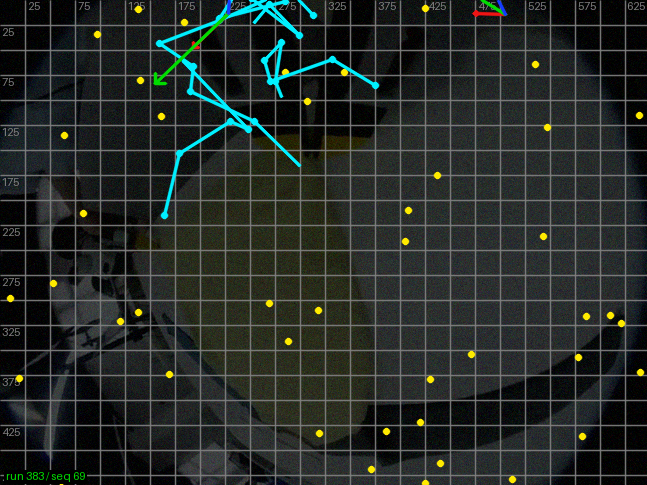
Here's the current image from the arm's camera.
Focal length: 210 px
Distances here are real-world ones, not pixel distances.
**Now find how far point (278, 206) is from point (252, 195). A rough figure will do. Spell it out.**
Twenty-nine millimetres.

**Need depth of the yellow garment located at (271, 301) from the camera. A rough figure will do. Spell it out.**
One hundred eighty millimetres.

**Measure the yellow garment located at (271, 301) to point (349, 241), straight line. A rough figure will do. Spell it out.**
Ninety-two millimetres.

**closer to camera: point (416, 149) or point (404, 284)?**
Point (416, 149).

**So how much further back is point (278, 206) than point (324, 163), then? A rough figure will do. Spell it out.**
Twenty-four millimetres.

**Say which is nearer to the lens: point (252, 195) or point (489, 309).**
Point (489, 309).

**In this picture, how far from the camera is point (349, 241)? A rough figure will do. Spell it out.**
One hundred twenty-nine millimetres.

